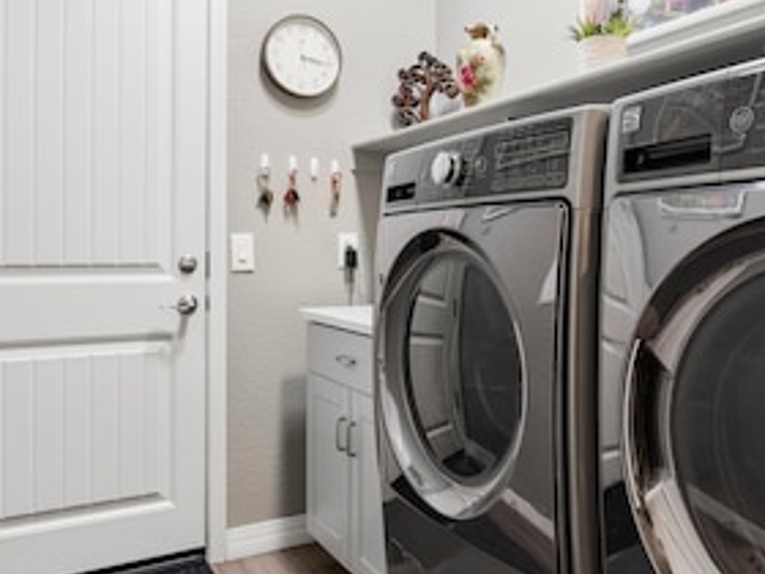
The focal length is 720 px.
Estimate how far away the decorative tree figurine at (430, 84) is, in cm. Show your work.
Edges: (425, 50), (425, 120)
True size ≈ 24.7 cm
Size in pixels = 120 - 50 = 70 px
Depth = focal length * true size / size in pixels = 720 * 24.7 / 70 = 254.1 cm
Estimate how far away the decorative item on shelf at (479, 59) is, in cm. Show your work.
Edges: (480, 22), (477, 104)
True size ≈ 25.8 cm
Size in pixels = sqrt((480 - 477)^2 + (104 - 22)^2) = 82 px
Depth = focal length * true size / size in pixels = 720 * 25.8 / 82 = 226.5 cm
